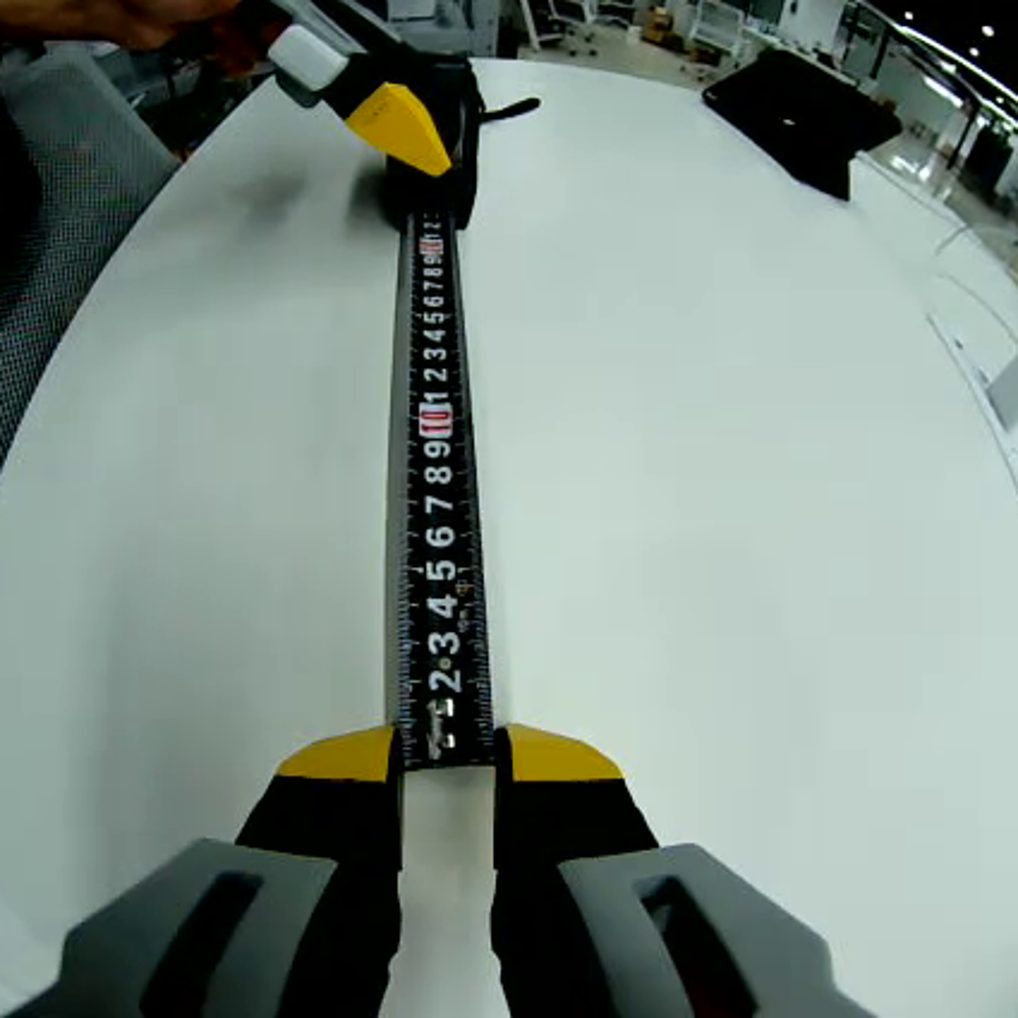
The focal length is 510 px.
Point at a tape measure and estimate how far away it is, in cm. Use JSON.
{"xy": [441, 604], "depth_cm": 12.7}
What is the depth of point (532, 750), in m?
0.093
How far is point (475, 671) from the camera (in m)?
0.117
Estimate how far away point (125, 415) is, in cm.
17.7
